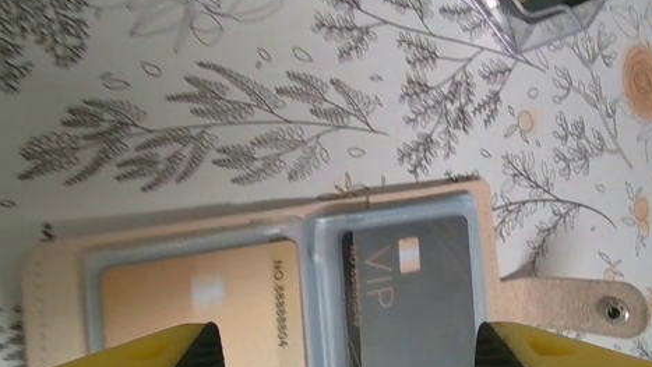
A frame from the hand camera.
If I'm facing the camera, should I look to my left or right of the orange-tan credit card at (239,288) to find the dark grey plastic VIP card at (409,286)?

left

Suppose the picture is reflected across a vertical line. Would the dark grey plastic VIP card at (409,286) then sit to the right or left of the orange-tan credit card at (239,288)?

left

